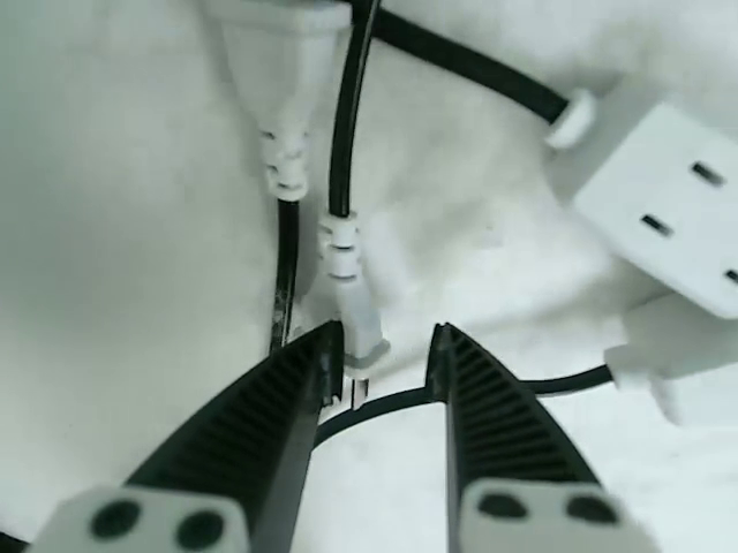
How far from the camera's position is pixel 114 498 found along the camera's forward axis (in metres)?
0.075

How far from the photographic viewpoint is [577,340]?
14.3 cm

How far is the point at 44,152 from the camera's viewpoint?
123mm

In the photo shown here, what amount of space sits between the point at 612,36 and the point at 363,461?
0.454 feet

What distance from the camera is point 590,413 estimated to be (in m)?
0.157

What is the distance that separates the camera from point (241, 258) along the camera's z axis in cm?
13.5

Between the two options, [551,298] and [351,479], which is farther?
[351,479]

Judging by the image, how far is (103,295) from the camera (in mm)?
143

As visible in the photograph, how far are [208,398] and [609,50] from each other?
140mm

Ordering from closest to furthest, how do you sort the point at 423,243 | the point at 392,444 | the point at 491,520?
1. the point at 491,520
2. the point at 423,243
3. the point at 392,444

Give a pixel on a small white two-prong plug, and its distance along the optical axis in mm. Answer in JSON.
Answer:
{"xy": [359, 328], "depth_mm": 128}

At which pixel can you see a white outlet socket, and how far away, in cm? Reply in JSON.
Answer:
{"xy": [675, 212], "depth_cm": 10.2}

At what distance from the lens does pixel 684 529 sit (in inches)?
7.21

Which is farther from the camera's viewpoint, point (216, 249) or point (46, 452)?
point (46, 452)

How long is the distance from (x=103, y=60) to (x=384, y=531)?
174 mm

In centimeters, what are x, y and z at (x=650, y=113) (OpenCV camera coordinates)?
(5.3, -2.9, 9.7)

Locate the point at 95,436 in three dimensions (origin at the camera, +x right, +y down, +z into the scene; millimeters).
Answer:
(-87, 55, 172)

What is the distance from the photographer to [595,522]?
71mm

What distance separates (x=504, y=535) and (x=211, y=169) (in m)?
0.096
